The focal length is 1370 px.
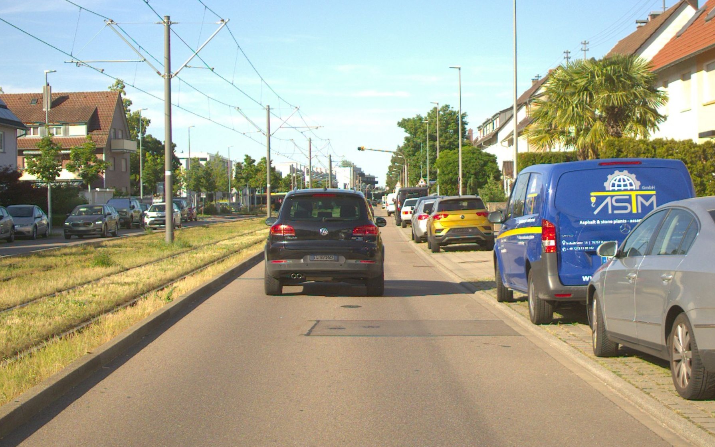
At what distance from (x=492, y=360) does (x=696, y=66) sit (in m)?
37.8

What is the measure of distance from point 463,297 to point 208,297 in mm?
3857

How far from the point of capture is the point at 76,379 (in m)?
10.6

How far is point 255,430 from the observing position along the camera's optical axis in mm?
8938

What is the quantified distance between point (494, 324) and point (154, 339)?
4.17 meters

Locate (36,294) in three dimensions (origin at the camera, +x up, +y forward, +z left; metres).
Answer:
(-1.08, 20.83, 4.88)

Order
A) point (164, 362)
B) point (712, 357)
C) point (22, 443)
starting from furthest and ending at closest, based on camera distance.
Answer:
point (164, 362), point (712, 357), point (22, 443)

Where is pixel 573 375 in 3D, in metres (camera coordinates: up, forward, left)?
(-1.27, 11.54, -1.82)

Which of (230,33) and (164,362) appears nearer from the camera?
(164,362)

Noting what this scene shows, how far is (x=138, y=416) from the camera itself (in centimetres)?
956

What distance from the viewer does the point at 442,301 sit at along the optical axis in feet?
65.3

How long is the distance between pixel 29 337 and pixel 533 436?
7165 mm

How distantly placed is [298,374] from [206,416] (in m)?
2.18

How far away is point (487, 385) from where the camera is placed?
11088 millimetres

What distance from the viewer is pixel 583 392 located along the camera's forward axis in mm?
10602

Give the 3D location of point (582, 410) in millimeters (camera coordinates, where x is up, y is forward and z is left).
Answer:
(-1327, 9782, -1609)

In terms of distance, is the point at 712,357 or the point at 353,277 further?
the point at 353,277

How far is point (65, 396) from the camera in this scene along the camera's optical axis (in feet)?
33.2

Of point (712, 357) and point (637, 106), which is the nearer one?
point (712, 357)

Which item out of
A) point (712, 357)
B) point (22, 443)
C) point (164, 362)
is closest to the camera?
point (22, 443)

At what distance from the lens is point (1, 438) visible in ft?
27.1

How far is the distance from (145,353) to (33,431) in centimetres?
440

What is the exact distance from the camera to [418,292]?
21860 millimetres
